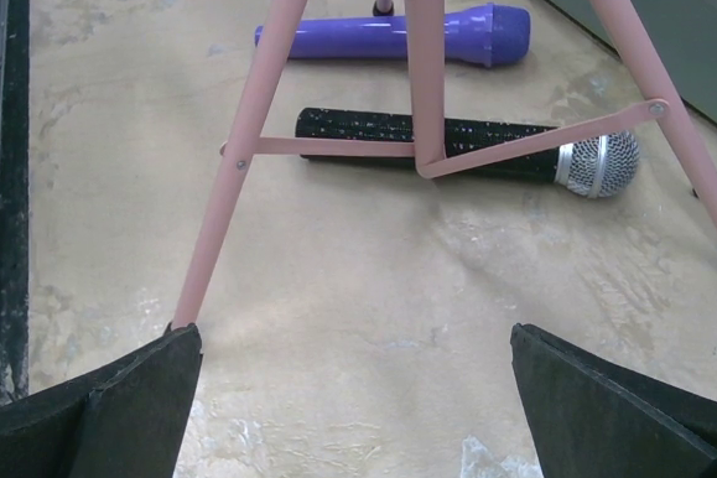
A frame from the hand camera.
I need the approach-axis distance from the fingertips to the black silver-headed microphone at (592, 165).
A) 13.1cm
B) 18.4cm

B

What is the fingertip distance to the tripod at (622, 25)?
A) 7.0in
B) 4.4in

A

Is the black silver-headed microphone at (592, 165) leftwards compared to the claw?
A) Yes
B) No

B

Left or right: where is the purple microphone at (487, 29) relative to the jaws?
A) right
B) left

A

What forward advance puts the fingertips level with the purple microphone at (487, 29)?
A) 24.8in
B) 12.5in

B

